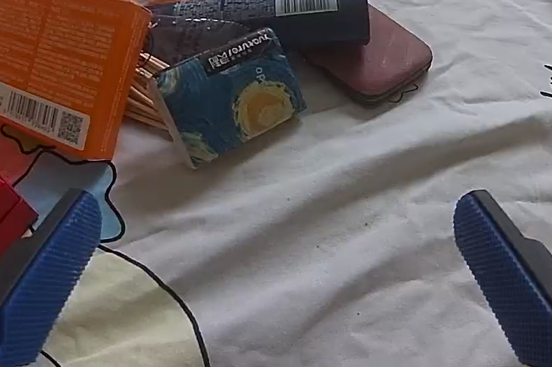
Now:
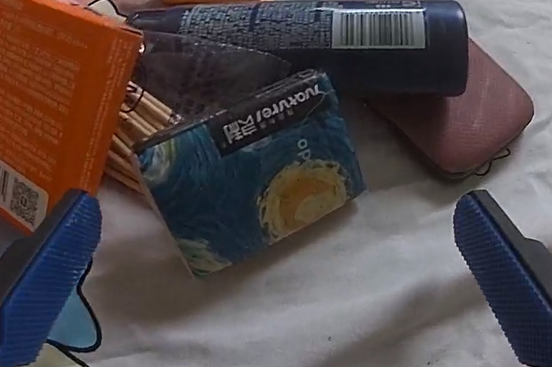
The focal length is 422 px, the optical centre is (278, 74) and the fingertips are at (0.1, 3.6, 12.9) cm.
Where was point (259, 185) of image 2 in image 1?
[233, 96]
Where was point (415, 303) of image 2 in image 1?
[348, 177]
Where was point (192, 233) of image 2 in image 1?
[191, 127]
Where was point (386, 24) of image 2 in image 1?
out of view
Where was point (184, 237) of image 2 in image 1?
[186, 131]
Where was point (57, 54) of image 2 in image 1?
[97, 23]
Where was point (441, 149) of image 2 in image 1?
[360, 81]
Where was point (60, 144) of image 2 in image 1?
[100, 81]
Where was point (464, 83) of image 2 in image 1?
[368, 32]
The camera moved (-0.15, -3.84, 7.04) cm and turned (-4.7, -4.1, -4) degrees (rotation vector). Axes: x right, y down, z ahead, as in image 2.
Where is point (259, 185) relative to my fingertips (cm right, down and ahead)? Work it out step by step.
Same point in image 1: (233, 96)
Lens distortion: small
Without the rotation = (233, 96) rotated by (4.7, 4.1, 4) degrees = (263, 59)
Shift in y = 59 - 185 = -126 px
Pixels from centre = 59 - 74 = -15 px
Depth = (focal length * move down - pixels from centre * move ahead) / shift = (422 * (-3.84) - (-15) * 7.04) / (-126) = (-1620.48 - (-105.6)) / (-126) = -1514.88 / (-126) = 12.0 cm
Right of the camera = (x - centre x) * depth / focal length = (259 - 278) * 12.0 / 422 = -0.5 cm
Down from the camera = (y - centre y) * depth / focal length = (185 - 74) * 12.0 / 422 = 3.2 cm
Offset = (right, down, depth) - fingertips = (-0.5, 3.2, 12.0) - (0.1, 3.6, 12.9) = (-0.6, -0.4, -0.9) cm
Would the fingertips close on that exact spot? yes
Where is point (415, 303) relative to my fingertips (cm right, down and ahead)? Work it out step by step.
Same point in image 1: (348, 177)
Lens distortion: too large to triangulate
Depth by eye ≈ 11.3 cm
Right of the camera ≈ 4.3 cm
Down from the camera ≈ 7.2 cm
Offset = (right, down, depth) - fingertips = (4.3, 7.2, 11.3) - (0.1, 3.6, 12.9) = (4.2, 3.6, -1.6) cm
Would the fingertips close on that exact spot? no
